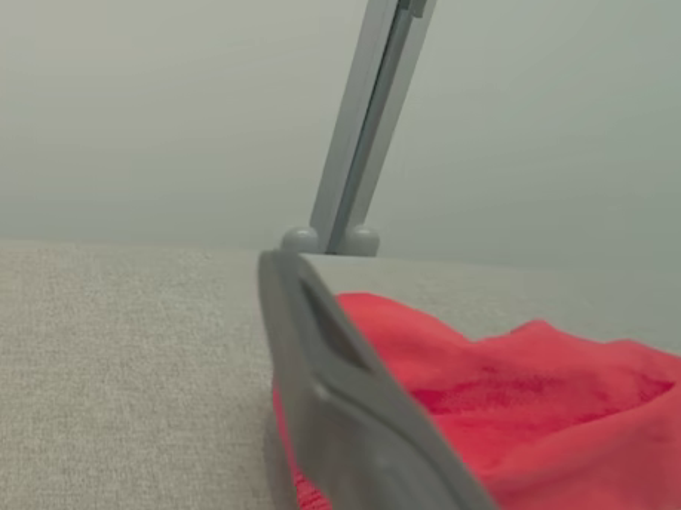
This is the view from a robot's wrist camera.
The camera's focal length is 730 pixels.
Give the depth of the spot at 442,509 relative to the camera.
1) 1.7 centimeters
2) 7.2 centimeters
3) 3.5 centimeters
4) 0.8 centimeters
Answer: 2)
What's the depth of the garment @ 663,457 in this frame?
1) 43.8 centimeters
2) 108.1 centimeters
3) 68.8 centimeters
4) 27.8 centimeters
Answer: 4)
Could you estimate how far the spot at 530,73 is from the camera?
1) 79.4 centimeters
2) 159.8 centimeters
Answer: 1)
